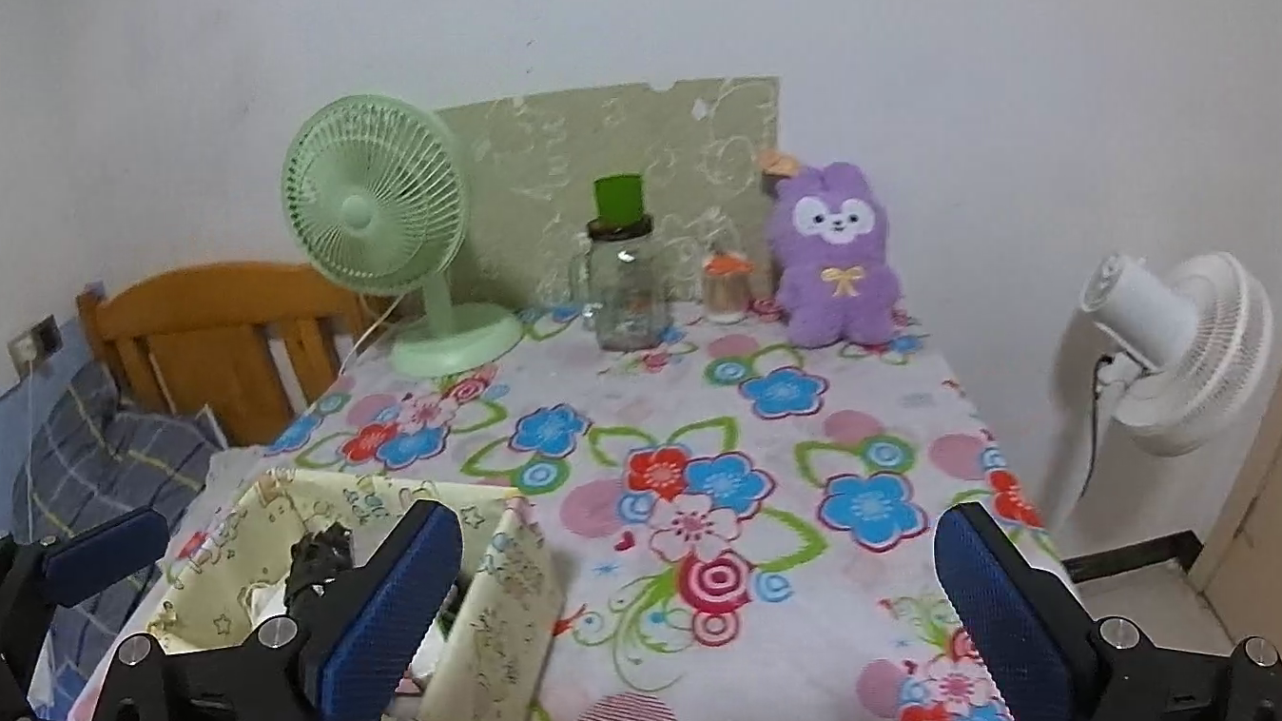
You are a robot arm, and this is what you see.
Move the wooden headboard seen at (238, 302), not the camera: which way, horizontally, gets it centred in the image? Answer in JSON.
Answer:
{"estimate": "right"}
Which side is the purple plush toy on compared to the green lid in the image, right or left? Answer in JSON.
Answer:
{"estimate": "right"}
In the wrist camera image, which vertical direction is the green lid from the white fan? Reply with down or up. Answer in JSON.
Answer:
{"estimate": "up"}
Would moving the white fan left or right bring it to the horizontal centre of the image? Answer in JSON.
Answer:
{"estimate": "left"}
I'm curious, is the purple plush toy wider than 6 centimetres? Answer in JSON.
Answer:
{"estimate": true}
